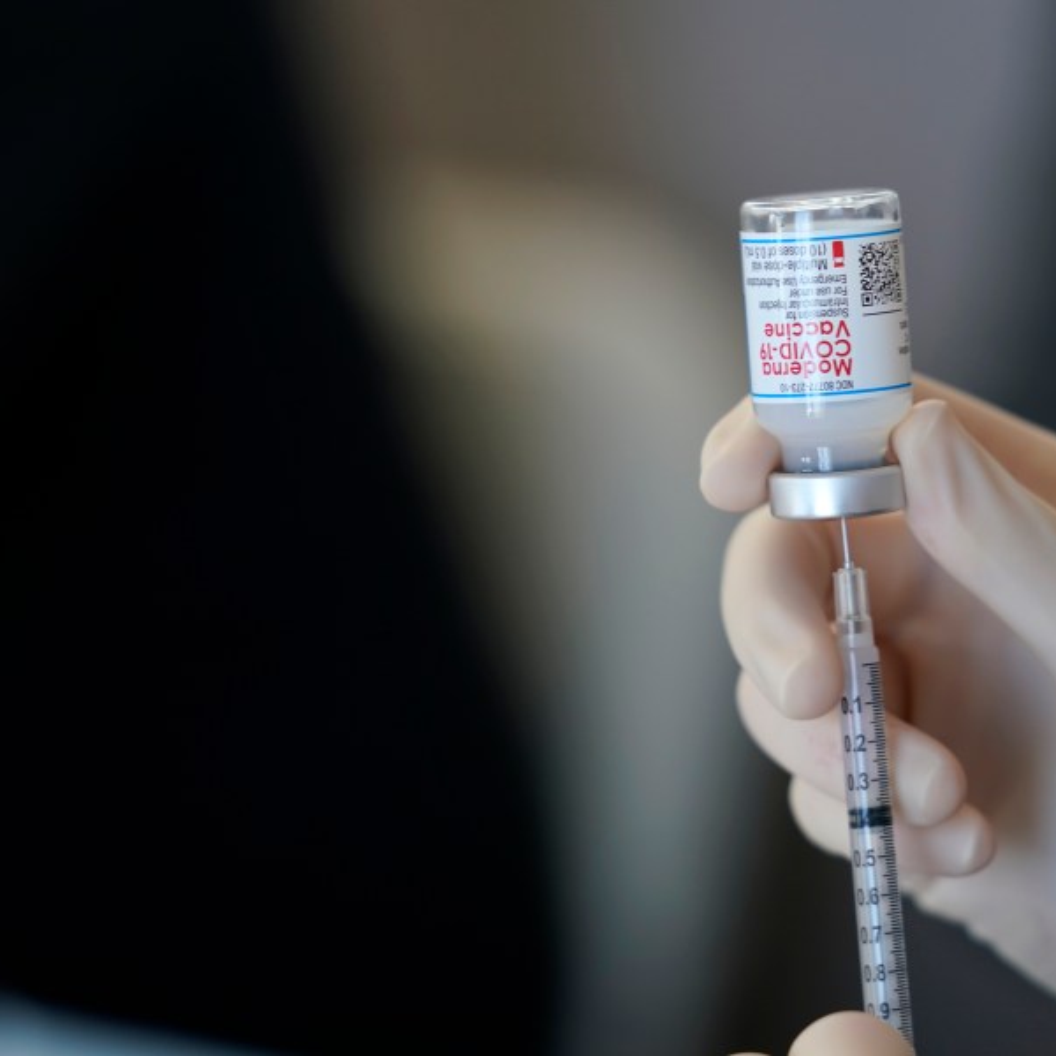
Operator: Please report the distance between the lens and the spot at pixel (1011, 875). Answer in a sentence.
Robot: Its depth is about 42.3 centimetres.
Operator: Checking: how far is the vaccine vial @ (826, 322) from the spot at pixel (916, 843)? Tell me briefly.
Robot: Just about 9.4 centimetres.
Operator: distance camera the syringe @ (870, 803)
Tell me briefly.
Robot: Depth: 36.1 centimetres.
